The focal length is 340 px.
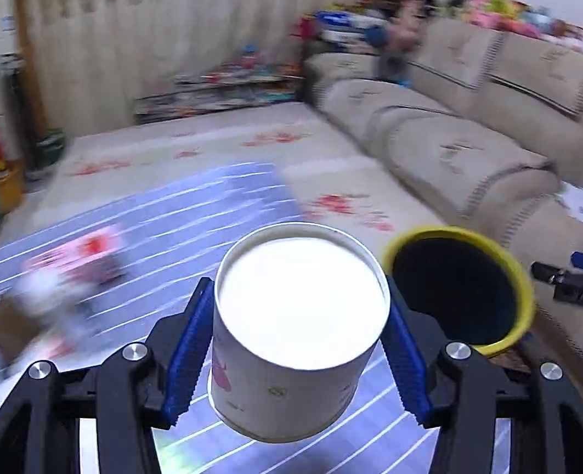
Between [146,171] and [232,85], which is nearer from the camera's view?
[146,171]

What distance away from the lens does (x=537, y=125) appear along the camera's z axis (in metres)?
1.202

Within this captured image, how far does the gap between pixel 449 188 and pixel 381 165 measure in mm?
530

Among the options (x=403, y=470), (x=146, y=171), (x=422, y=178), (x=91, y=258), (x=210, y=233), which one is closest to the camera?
(x=403, y=470)

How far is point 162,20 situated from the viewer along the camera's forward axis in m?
2.109

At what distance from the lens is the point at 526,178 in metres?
1.032

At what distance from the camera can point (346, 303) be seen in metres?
0.104

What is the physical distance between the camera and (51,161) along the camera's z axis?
200.0cm

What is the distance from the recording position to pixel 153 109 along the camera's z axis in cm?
225.6

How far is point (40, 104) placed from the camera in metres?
1.905

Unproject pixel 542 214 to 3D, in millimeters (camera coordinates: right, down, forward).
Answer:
(796, -51, 856)

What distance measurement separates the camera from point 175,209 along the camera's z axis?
1.447 feet

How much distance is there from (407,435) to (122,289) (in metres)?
0.323

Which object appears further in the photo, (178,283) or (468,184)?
(468,184)

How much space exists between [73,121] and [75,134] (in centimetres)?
11.0

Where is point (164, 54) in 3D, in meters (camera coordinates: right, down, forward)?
(-1.033, -1.453, 2.303)

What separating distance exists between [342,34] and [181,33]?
1290 mm

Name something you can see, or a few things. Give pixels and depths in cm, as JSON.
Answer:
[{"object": "white paper cup", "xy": [294, 336], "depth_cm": 9.6}, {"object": "yellow-rimmed dark bin", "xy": [459, 287], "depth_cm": 52.7}]
